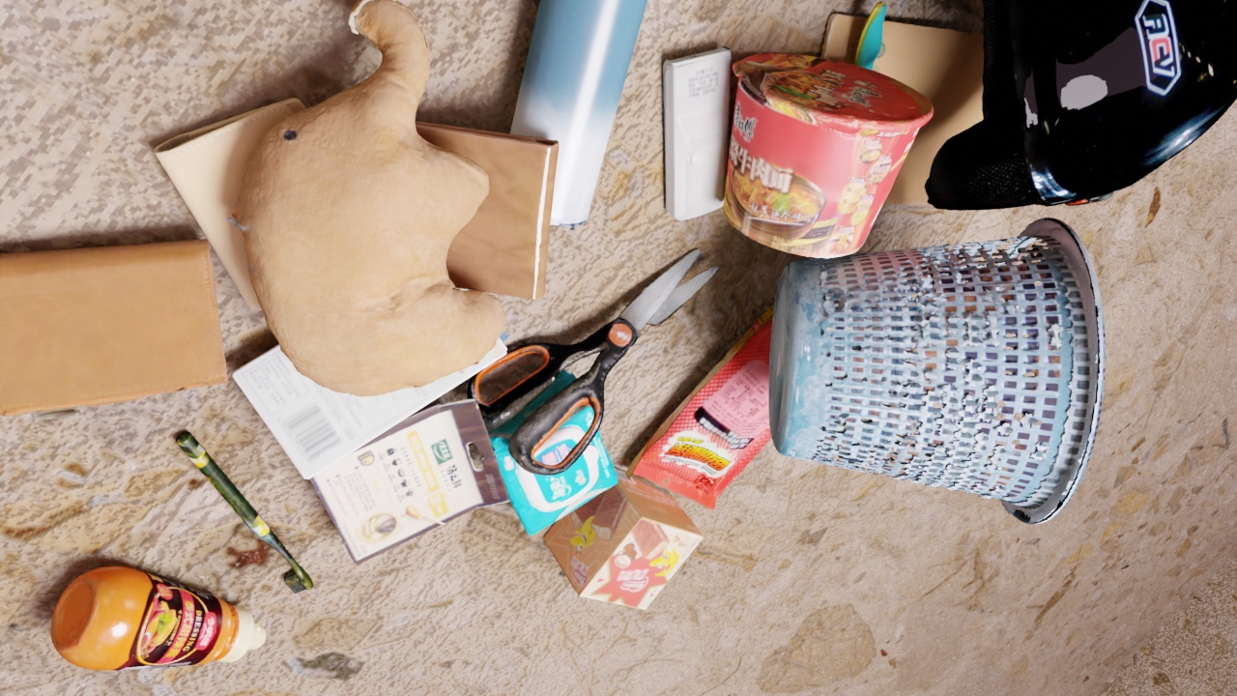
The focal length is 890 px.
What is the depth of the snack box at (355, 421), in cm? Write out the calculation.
Edge pixels: (295, 468), (504, 336)
True size parallel to the image plane ≈ 16.3 cm
Size in pixels = √((504 − 295)² + (468 − 336)²) = 247 px
Depth = focal length × true size / size in pixels = 890 × 16.3 / 247 = 58.7 cm
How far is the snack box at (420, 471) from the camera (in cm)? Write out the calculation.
Edge pixels: (327, 513), (491, 445)
True size parallel to the image plane ≈ 13.2 cm
Size in pixels = √((491 − 327)² + (513 − 445)²) = 178 px
Depth = focal length × true size / size in pixels = 890 × 13.2 / 178 = 66.0 cm
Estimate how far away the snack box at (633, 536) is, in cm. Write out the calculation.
Edge pixels: (572, 587), (679, 505)
True size parallel to the image plane ≈ 12.3 cm
Size in pixels = √((679 − 572)² + (587 − 505)²) = 135 px
Depth = focal length × true size / size in pixels = 890 × 12.3 / 135 = 81.1 cm
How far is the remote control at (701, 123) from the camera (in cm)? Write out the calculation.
Edge pixels: (696, 53), (696, 217)
True size parallel to the image plane ≈ 12.0 cm
Size in pixels = 217 − 53 = 164 px
Depth = focal length × true size / size in pixels = 890 × 12.0 / 164 = 65.1 cm
